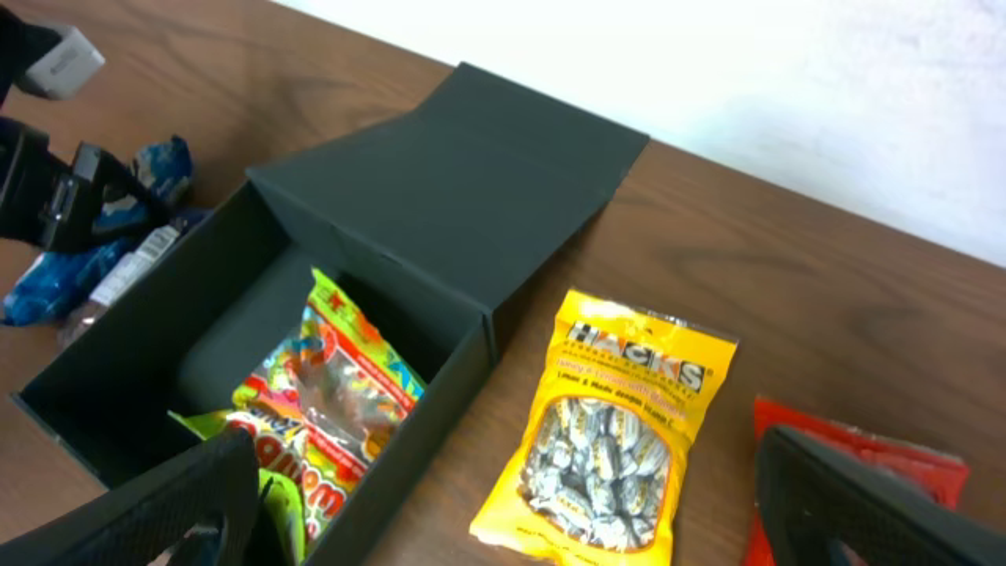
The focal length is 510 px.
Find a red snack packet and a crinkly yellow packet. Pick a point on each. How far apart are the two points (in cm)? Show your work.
Red snack packet: pixel (934, 470), depth ≈ 27.7 cm
Crinkly yellow packet: pixel (582, 503), depth ≈ 28.4 cm
Offset across the image ≈ 19.3 cm
Depth offset = 28.4 - 27.7 = 0.7 cm
Distance = sqrt(offset across the image^2 + depth offset^2) = sqrt(19.3^2 + 0.7^2) = 19.3 cm
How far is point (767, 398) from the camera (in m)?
0.329
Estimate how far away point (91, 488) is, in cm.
32.9
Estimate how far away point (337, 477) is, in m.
0.281
